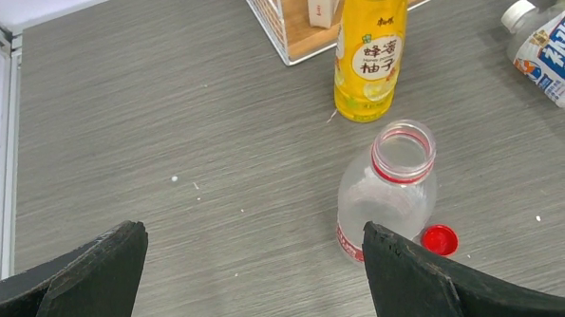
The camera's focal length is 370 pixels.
If you crop this photo a little at a time from the top edge, which of the small white cap at pixel (x=521, y=6) or the red cap at pixel (x=439, y=238) gets cut off first? the small white cap
Someone named the side of the small white cap at pixel (x=521, y=6) that the yellow bottle at pixel (x=373, y=20) is on and got it right. Which side did they name, right or left? left
A vertical partition drawn in the image halfway between the small white cap at pixel (x=521, y=6) and the yellow bottle at pixel (x=373, y=20) splits the picture in two. Which part holds the yellow bottle at pixel (x=373, y=20): left or right? left
Which side of the red cap at pixel (x=439, y=238) is its far side from the gripper, left or right, as the camera sees it? right
